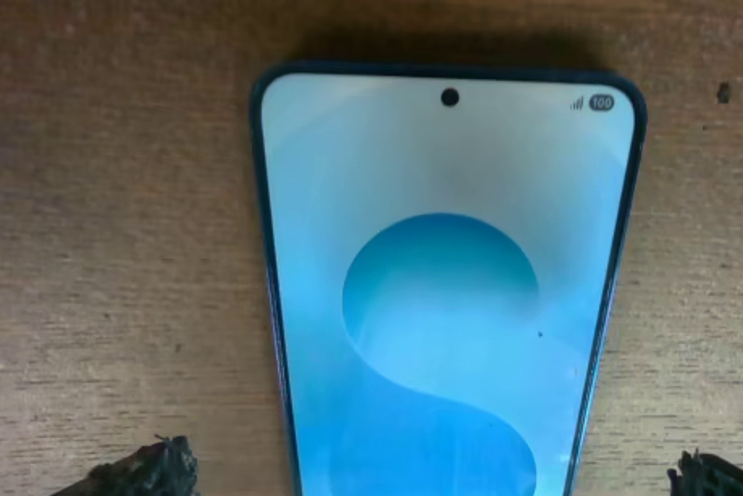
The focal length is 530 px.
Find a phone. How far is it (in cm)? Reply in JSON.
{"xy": [446, 175], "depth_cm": 10.2}
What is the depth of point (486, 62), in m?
0.103
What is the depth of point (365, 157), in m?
0.100
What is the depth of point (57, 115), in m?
0.105
